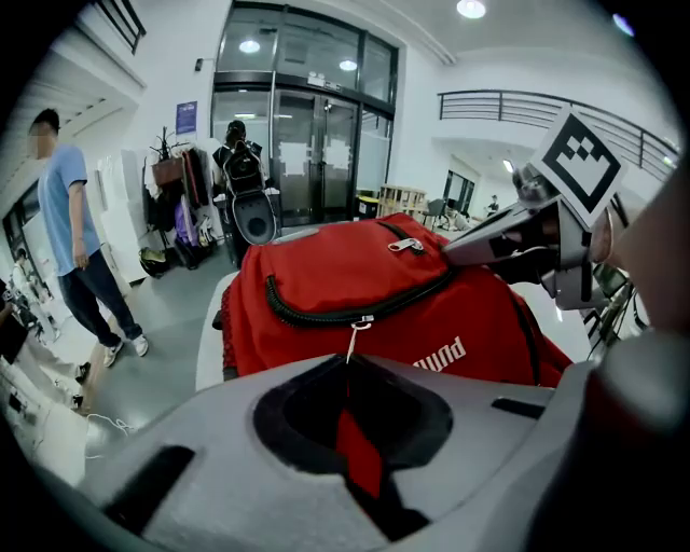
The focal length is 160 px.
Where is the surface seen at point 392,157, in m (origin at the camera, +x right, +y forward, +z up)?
(1.085, 3.120, 2.654)

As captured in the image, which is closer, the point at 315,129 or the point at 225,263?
the point at 225,263

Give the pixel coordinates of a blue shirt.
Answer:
(58,205)

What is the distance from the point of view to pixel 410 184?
3526 millimetres

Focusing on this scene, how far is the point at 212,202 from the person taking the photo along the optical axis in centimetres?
170.9

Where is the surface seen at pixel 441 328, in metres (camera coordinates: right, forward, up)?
(0.085, 0.128, -0.046)

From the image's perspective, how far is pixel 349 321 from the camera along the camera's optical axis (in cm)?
11.7

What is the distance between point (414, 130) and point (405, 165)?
33.94 inches

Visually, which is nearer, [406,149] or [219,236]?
[219,236]

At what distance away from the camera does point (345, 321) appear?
4.61 inches

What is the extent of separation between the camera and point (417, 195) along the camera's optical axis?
228.6 cm

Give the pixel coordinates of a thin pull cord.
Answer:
(352,343)

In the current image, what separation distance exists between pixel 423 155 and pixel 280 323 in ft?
15.63

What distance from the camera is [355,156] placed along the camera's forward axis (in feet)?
9.35

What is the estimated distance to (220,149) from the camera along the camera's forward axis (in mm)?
960

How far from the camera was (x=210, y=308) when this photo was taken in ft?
0.70

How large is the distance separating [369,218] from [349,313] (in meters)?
3.55

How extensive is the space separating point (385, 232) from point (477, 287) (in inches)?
4.60

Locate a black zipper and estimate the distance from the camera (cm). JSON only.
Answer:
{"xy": [313, 313], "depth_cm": 11.7}
